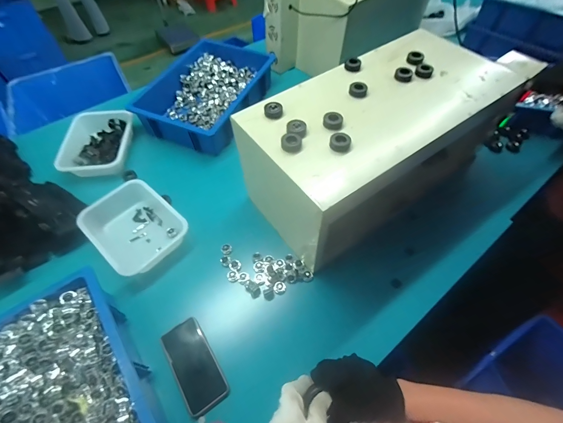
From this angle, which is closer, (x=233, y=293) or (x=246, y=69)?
(x=233, y=293)

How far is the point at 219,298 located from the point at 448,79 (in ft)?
2.635

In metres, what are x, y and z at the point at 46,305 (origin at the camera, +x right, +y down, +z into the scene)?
(-0.455, 0.182, 0.540)

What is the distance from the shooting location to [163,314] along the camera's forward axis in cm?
72.3

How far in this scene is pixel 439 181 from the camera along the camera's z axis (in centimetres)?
83.6

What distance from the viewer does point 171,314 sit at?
0.732m

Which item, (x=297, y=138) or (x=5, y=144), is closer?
(x=297, y=138)

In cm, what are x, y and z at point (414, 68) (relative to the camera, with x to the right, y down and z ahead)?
(31.2, -33.5, 65.2)

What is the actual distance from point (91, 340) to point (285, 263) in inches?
16.14

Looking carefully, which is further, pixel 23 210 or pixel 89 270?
pixel 23 210

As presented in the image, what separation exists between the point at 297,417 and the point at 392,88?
2.140ft

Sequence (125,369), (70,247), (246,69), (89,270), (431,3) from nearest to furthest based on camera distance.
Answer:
1. (125,369)
2. (89,270)
3. (70,247)
4. (246,69)
5. (431,3)

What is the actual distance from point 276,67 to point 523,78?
0.837 meters

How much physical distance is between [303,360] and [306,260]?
292 mm

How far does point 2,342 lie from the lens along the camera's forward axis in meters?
0.503

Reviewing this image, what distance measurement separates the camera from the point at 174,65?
1.080 metres

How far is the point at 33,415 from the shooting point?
46.6 centimetres

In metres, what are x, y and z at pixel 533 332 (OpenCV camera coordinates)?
(0.954, 0.459, 1.056)

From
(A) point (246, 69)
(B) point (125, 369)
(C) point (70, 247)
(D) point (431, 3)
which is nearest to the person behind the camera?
(B) point (125, 369)

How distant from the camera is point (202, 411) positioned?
52.4 centimetres

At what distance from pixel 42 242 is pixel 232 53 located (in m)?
0.923

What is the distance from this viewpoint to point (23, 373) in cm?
48.8

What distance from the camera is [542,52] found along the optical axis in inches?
55.48
